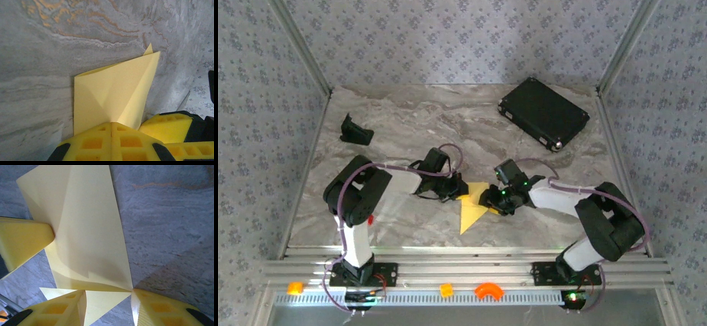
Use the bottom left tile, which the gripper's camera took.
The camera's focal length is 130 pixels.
Query: Robot, is the paper at pixel [90, 232] under 3 cm from your finger tips? Reply YES or NO.
Result: NO
